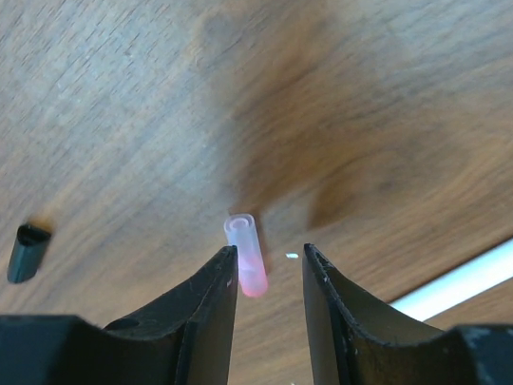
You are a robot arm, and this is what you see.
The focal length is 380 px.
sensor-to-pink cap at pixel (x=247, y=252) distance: 6.4in.
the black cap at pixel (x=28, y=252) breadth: 0.5in.
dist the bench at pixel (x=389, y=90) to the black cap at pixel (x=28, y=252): 6.5in.
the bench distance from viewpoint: 4.9in.
